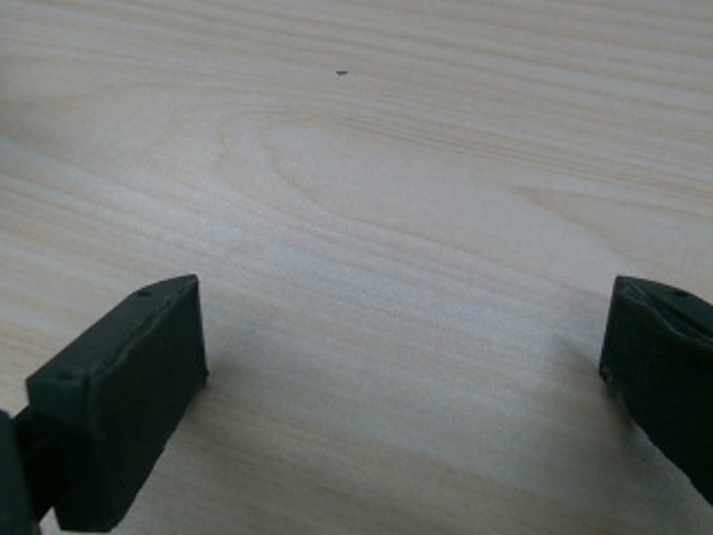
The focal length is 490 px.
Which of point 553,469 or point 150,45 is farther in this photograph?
point 150,45

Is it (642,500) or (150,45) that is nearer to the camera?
(642,500)

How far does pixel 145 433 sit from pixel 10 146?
107mm

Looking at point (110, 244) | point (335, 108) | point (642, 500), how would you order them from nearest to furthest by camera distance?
1. point (642, 500)
2. point (110, 244)
3. point (335, 108)

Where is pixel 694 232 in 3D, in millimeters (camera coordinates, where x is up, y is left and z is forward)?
(8, -82, 116)

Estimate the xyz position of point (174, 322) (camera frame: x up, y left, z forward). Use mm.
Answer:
(-9, 28, 76)

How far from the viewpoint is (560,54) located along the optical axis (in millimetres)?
147

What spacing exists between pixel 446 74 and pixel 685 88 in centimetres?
7.0

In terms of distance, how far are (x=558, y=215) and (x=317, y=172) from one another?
61mm

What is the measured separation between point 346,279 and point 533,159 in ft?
0.199

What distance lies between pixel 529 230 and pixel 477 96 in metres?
0.046

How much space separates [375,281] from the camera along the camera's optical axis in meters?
0.111

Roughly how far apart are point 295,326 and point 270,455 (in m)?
0.027

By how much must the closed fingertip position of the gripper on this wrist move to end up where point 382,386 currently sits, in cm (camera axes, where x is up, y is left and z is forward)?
(-1.8, 0.4, -1.3)

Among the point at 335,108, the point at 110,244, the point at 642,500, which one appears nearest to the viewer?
the point at 642,500

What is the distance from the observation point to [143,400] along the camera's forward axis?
0.067m

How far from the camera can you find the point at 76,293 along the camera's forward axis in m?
0.110

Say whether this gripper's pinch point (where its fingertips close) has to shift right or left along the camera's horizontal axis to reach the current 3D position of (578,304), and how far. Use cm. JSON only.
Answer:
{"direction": "right", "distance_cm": 4.0}

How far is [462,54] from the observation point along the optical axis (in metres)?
0.148

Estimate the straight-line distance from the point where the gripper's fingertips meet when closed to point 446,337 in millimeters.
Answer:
15

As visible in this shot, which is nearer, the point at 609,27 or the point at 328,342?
the point at 328,342

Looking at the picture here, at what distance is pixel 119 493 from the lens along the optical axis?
6.2cm

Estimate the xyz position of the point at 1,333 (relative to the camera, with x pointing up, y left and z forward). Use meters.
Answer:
(-0.014, 0.078, 0.106)

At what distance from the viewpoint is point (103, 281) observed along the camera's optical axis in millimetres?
112

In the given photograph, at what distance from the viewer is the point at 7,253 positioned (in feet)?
0.380

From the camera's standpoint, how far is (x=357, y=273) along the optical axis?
0.367 ft

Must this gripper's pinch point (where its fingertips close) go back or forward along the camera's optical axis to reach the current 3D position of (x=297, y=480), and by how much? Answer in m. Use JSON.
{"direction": "back", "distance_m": 0.022}
